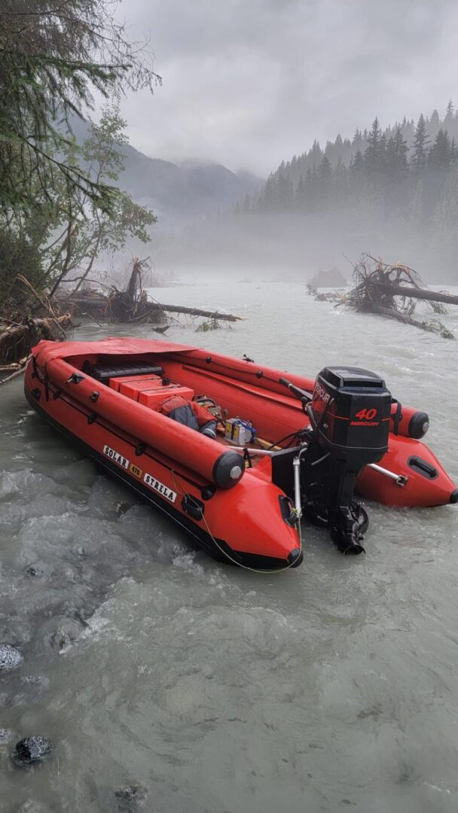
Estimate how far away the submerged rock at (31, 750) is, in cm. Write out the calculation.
Opposite edges: (13, 750), (51, 750)
Physical size: about 14.4 cm
Size in pixels = 51 - 13 = 38 px
Focal length: about 460 px
Distance from the camera = focal length * physical size / size in pixels = 460 * 14.4 / 38 = 174.3 cm
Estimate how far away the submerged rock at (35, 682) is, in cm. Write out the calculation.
Opposite edges: (21, 678), (49, 683)
Physical size: about 12.5 cm
Size in pixels = sqrt((49 - 21)^2 + (683 - 678)^2) = 28 px
Distance from the camera = focal length * physical size / size in pixels = 460 * 12.5 / 28 = 205.4 cm
